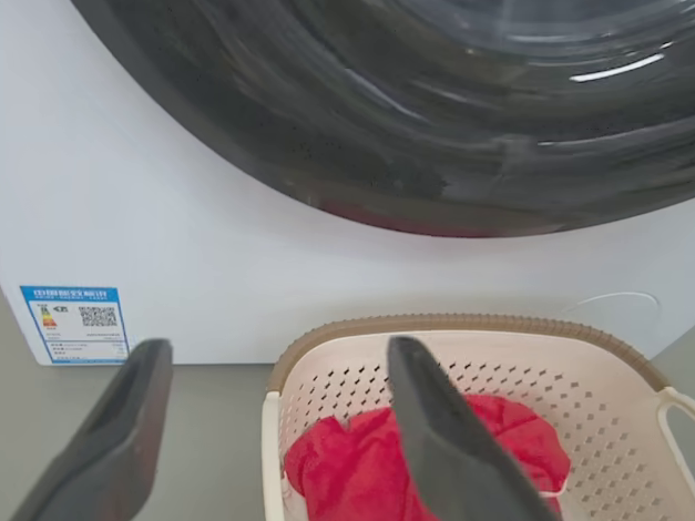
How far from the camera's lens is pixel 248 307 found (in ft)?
1.34

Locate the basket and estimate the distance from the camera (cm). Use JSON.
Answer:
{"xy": [611, 467], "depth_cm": 43.3}

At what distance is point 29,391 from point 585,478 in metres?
0.47

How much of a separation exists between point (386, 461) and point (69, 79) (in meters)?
0.36

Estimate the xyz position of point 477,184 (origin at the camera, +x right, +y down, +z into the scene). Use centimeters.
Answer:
(7.1, -4.3, 31.3)

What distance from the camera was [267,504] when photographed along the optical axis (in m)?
0.29

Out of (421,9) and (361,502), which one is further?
(361,502)

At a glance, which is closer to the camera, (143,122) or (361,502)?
(143,122)

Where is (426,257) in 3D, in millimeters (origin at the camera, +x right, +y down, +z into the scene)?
(54, -2, 389)

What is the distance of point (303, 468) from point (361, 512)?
0.190 ft

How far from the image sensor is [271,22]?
9.03 inches

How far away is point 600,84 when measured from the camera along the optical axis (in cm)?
29.7

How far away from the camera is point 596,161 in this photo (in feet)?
1.04

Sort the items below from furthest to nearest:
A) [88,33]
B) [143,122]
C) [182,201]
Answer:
1. [182,201]
2. [143,122]
3. [88,33]

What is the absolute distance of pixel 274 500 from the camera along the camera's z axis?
0.29 meters

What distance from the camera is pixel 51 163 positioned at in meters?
0.28

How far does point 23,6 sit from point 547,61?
0.25 m

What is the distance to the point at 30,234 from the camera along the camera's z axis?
1.039 ft
